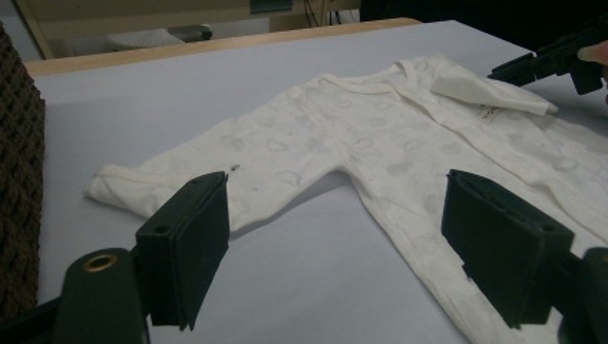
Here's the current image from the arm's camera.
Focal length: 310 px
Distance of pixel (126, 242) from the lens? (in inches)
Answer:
It's 6.8 inches away.
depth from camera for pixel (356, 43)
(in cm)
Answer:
42.8 centimeters, roughly.
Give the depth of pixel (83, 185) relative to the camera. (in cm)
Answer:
Somewhere near 20.3 centimeters.
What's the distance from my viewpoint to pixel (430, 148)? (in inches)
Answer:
About 9.9 inches.
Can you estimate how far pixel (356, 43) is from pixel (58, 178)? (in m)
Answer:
That's roughly 0.371 meters.
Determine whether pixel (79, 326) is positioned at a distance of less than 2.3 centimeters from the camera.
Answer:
no
